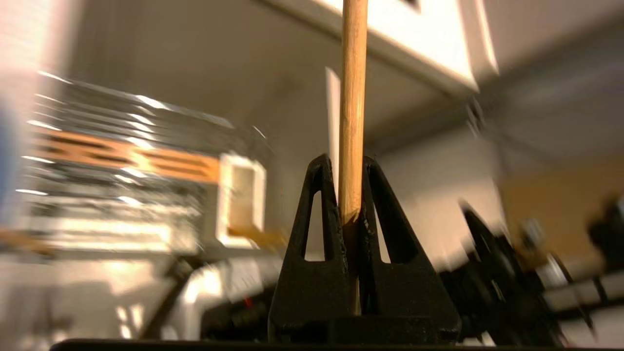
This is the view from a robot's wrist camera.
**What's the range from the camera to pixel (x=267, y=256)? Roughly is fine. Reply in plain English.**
The depth is 66cm.

